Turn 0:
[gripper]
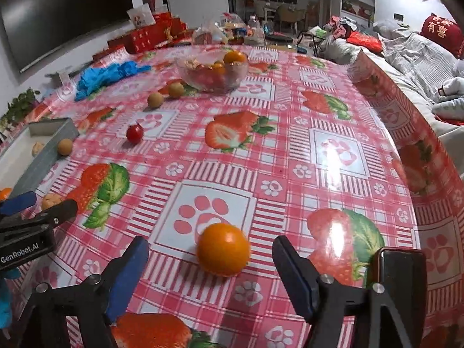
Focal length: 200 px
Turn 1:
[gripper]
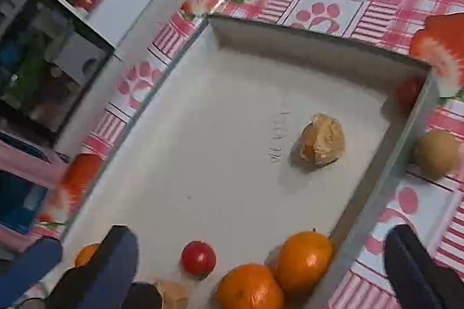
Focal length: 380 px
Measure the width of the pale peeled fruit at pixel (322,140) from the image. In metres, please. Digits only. 0.028
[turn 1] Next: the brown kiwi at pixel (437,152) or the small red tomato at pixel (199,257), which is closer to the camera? brown kiwi
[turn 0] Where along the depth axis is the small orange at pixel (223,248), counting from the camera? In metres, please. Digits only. 0.112
